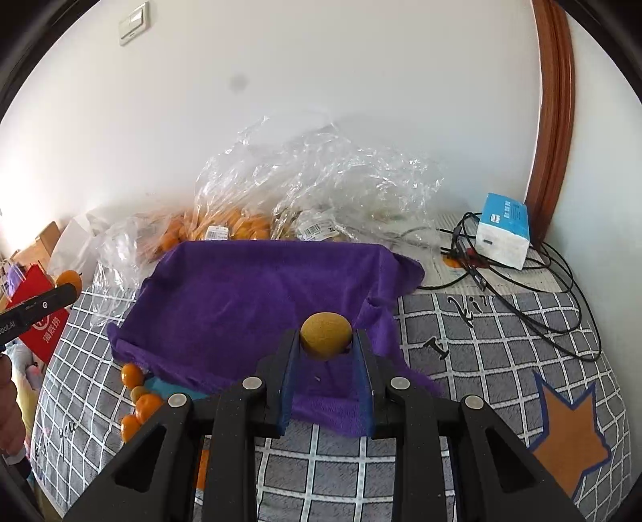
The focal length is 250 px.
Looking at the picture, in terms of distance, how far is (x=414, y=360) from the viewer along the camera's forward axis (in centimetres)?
22.9

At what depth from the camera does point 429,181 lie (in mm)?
333

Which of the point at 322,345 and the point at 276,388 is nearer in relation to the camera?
the point at 276,388

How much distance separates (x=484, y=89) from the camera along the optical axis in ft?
0.893

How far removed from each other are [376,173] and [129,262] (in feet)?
1.451

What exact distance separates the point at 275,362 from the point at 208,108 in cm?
45.5

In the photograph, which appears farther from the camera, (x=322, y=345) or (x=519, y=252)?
(x=519, y=252)

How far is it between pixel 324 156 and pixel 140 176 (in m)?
0.429

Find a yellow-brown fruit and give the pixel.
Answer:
[326,335]

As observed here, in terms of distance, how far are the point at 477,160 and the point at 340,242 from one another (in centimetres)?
31.7

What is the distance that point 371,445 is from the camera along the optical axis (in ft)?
0.568

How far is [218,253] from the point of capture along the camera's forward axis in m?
0.354

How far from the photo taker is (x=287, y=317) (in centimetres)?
27.8

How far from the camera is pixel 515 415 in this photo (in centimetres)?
15.7

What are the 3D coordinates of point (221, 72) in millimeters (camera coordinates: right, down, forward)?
(-178, -343, 291)

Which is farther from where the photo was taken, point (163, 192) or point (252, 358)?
point (163, 192)

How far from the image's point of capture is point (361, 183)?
1.157 feet

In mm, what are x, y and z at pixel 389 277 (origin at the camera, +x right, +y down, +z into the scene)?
(73, 5, 274)
